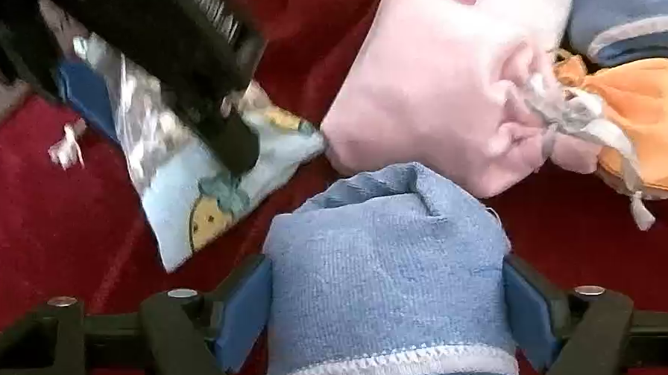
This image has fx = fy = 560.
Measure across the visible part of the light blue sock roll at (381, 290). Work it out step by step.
Actual span ≈ 5.0 cm
Edges: (271, 291), (503, 290)
Apparent span = √((503 - 271)² + (291 - 290)²) = 232 px
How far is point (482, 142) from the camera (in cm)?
18.4
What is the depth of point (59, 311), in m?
0.078
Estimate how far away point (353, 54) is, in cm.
26.1
